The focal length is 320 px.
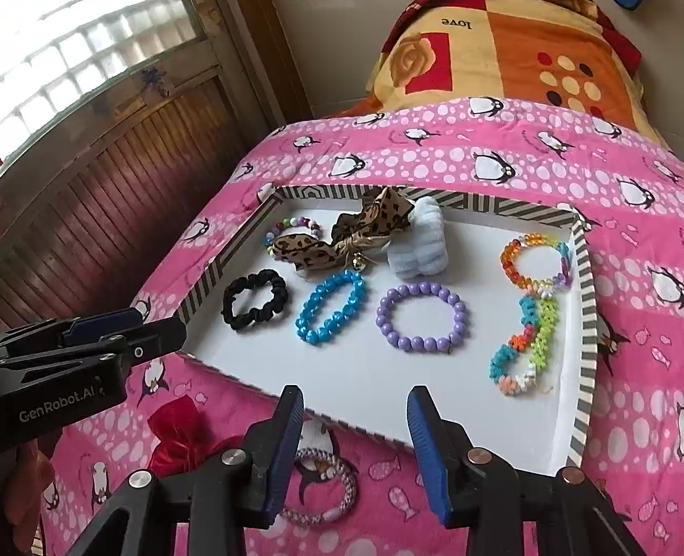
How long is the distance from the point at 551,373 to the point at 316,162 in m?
0.404

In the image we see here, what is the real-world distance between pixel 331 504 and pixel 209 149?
674 millimetres

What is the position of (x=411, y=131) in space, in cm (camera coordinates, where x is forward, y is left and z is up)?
(43.2, -9.9, 21.8)

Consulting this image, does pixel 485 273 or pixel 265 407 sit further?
pixel 485 273

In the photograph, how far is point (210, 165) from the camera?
24.65 inches

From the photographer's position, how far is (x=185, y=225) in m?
0.596

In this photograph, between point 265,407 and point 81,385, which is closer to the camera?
point 81,385

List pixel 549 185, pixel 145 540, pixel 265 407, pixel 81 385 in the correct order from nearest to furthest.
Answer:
pixel 145 540, pixel 81 385, pixel 265 407, pixel 549 185

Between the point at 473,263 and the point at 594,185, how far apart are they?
212mm

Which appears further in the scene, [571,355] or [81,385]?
[571,355]

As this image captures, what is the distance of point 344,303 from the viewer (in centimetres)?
27.0

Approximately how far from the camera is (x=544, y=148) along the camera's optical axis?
0.334m

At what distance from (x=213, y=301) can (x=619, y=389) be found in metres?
0.363

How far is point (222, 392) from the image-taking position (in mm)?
243

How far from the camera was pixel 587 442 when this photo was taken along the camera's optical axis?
14.1 cm

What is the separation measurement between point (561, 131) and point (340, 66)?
1.892ft

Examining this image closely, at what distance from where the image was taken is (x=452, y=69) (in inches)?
17.24

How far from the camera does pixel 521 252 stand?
256mm

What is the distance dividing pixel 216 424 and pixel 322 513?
11.2cm

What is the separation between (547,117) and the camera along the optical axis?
0.351m

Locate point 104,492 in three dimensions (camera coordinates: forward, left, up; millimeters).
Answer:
(190, 231, -193)

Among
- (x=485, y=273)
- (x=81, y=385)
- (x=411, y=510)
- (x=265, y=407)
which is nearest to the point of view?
(x=81, y=385)

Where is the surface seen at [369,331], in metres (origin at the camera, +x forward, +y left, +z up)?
(0.244, -0.021, -0.041)
